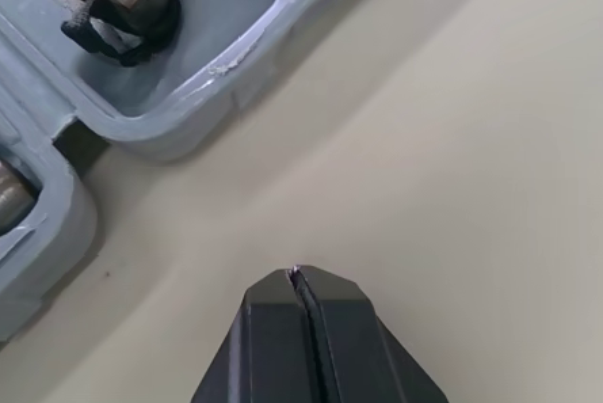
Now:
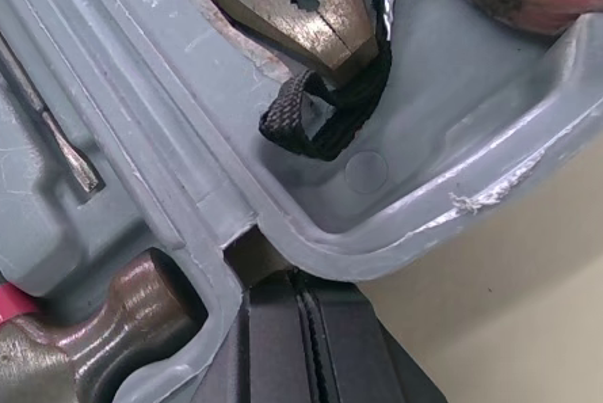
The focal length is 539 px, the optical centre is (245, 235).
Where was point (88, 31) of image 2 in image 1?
out of view
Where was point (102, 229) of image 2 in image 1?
out of view
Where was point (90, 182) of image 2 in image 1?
out of view
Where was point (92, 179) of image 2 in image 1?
out of view
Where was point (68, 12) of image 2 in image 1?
out of view
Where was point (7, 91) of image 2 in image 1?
out of view
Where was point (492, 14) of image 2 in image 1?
out of view
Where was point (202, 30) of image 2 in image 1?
out of view
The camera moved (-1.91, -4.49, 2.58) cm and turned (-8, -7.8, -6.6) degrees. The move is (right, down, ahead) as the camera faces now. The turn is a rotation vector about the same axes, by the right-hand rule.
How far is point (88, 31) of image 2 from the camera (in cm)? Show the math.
In image 1: out of view, so can't triangulate
Depth ≈ 11.2 cm
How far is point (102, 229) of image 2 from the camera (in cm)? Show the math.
In image 1: out of view, so can't triangulate
Depth ≈ 11.0 cm
